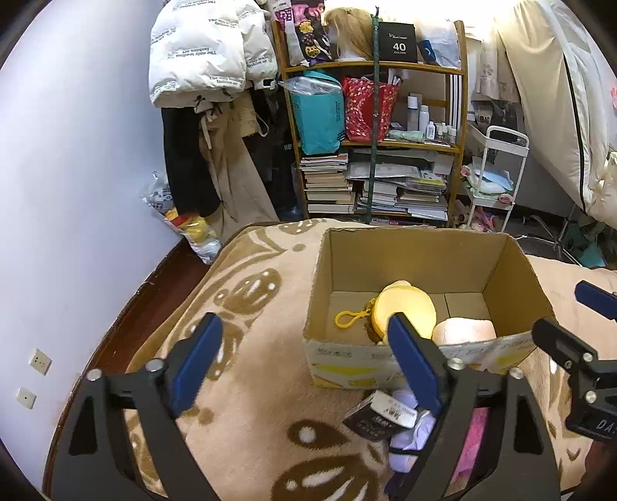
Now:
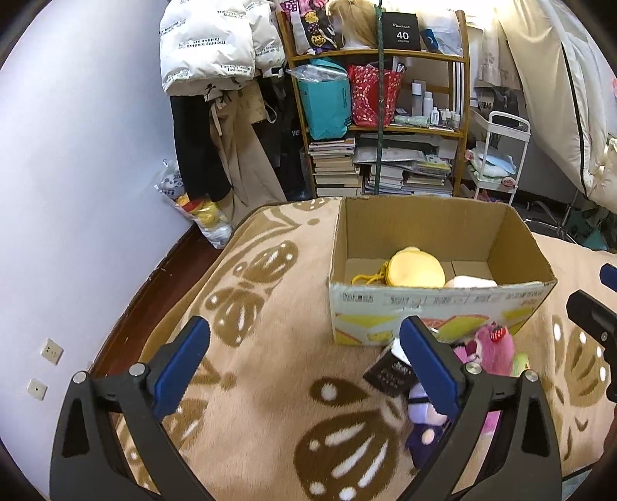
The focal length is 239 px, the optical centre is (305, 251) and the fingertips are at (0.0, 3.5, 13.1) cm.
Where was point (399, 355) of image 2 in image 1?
[379, 410]
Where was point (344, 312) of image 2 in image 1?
[322, 363]
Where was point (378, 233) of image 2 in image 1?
[365, 265]
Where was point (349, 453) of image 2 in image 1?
[327, 494]
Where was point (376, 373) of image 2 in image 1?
[355, 422]
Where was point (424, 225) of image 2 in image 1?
[415, 256]
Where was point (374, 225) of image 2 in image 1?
[360, 258]
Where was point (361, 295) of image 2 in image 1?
[338, 351]
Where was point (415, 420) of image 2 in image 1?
[395, 468]
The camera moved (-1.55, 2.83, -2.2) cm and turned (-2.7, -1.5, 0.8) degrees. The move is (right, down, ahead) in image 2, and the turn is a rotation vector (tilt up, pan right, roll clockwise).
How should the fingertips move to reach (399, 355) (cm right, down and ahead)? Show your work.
Match in image 1: (379, 410)
Lens distortion: too large to triangulate
Estimated depth ≈ 17.5 cm
Right of the camera ≈ 7.9 cm
Down from the camera ≈ 8.7 cm
Offset = (right, down, depth) - fingertips = (7.9, 8.7, 17.5) - (0.0, 3.5, 13.1) = (7.9, 5.2, 4.4) cm
Would the fingertips close on that exact spot? no
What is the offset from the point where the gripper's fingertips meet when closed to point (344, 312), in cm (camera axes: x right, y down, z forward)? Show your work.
Match in image 1: (322, 363)
Lens distortion: too large to triangulate
Estimated depth ≈ 20.6 cm
Right of the camera ≈ 3.5 cm
Down from the camera ≈ 5.5 cm
Offset = (right, down, depth) - fingertips = (3.5, 5.5, 20.6) - (0.0, 3.5, 13.1) = (3.5, 2.0, 7.5) cm
Would the fingertips close on that exact spot? no
